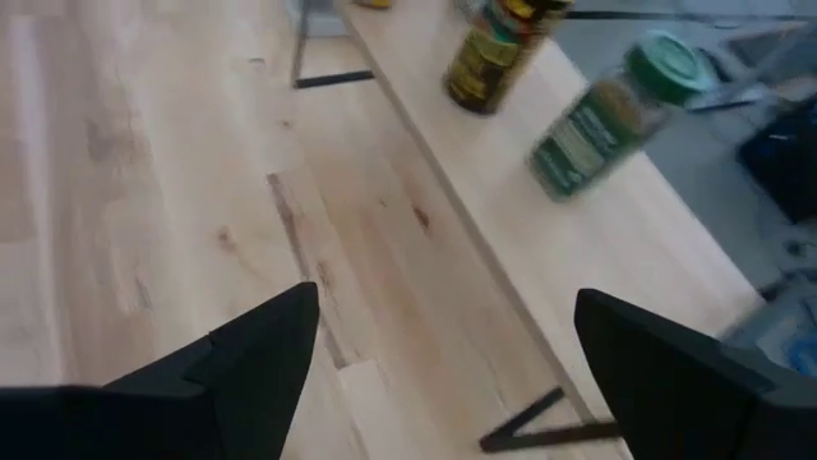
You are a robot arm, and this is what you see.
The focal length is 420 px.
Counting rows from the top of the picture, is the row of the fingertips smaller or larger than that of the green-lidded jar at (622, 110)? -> larger
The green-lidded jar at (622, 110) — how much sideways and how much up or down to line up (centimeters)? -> right 10.8 and up 3.9
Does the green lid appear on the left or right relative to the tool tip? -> right
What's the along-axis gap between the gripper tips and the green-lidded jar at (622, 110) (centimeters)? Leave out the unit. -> 14.4
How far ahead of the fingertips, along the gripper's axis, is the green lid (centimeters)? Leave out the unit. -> 13.2
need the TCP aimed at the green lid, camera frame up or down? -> up
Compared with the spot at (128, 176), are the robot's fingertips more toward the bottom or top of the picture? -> bottom
